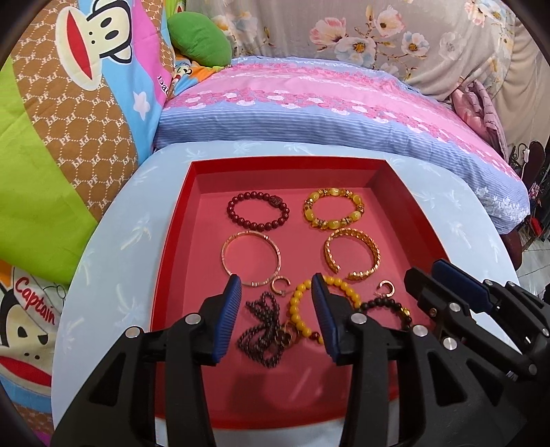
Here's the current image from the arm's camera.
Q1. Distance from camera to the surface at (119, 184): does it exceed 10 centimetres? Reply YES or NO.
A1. YES.

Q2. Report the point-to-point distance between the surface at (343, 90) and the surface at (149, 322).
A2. Around 69 centimetres.

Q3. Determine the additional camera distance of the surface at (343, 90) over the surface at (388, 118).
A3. Around 13 centimetres.

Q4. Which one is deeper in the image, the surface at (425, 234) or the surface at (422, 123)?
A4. The surface at (422, 123).

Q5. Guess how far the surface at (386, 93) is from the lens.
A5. Around 60 centimetres.

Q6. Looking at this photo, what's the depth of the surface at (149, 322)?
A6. Around 15 centimetres.

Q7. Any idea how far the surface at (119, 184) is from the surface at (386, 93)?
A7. Around 85 centimetres.

